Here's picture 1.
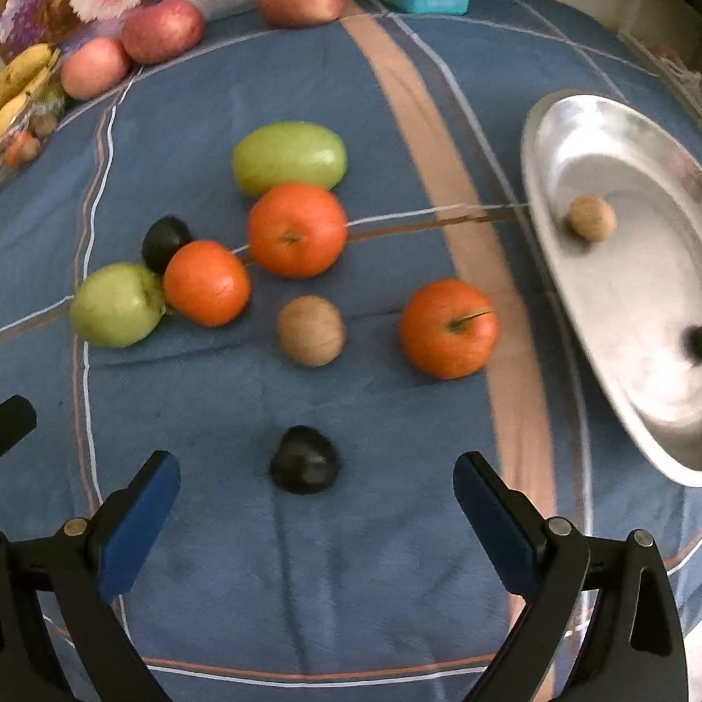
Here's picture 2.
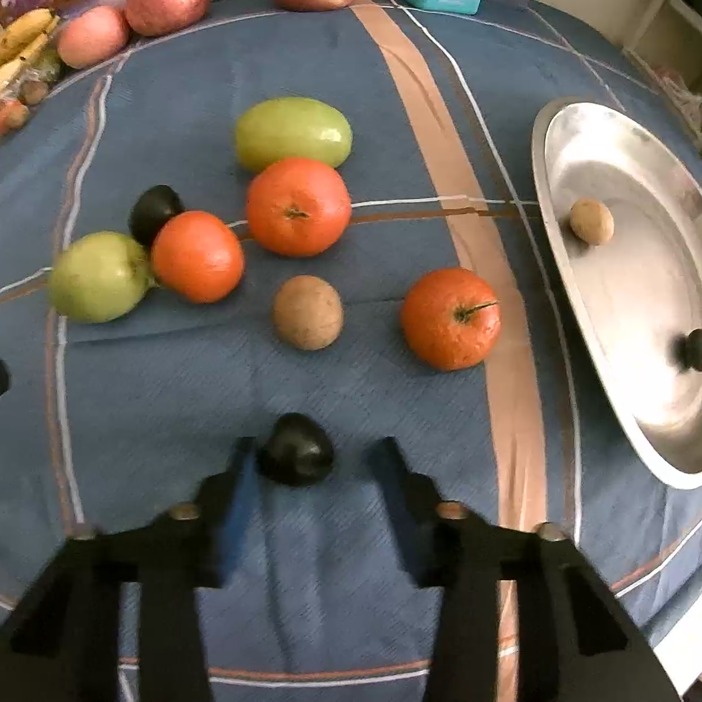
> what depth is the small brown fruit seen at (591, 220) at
About 10.4 cm.
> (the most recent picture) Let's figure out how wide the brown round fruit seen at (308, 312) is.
About 2.4 cm.
